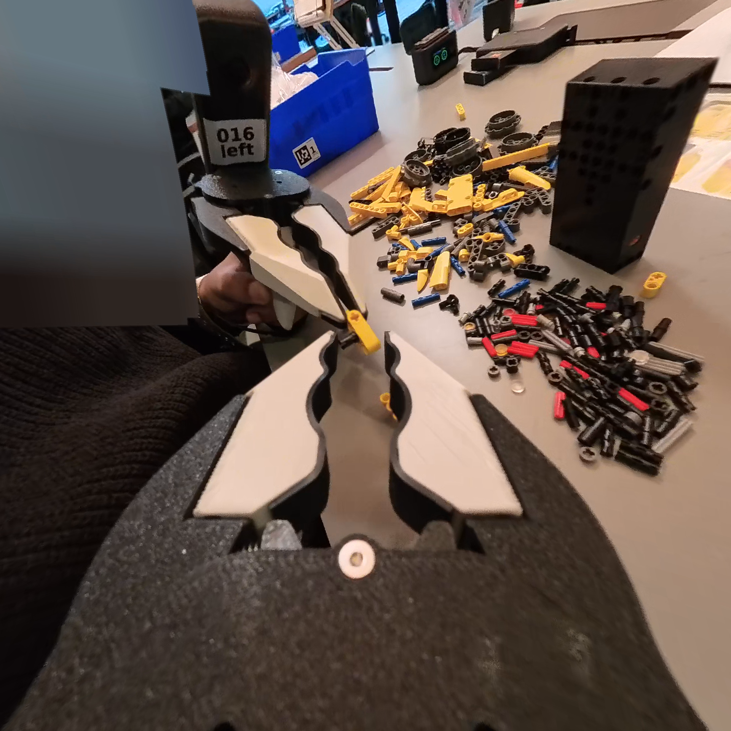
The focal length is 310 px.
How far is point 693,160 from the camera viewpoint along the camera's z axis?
9.54 inches

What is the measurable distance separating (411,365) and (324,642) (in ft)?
0.266

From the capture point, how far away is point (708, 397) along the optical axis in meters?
0.153

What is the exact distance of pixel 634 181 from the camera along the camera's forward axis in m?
0.166

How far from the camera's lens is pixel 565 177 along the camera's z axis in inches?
7.93

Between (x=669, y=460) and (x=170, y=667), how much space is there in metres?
0.198

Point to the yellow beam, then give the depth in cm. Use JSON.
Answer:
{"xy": [363, 331], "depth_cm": 15.2}

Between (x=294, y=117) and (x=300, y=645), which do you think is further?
(x=294, y=117)

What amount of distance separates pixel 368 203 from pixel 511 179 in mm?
165

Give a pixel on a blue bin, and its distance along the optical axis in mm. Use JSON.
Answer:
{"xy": [328, 107], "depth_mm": 475}

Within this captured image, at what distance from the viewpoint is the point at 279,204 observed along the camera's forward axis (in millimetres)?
205

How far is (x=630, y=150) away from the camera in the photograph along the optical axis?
0.524 ft

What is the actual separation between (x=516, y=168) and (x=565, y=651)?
0.358 m

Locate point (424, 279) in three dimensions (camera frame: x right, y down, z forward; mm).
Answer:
(52, -76, 271)

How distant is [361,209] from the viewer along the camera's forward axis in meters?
0.364

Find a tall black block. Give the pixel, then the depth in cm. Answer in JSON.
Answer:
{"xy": [625, 166], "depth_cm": 16.6}

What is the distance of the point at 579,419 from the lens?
167 millimetres

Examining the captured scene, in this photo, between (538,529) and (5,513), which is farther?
(5,513)

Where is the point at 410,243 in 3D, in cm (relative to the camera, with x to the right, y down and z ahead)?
(4.5, -12.3, 30.8)

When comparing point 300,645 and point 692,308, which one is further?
point 692,308
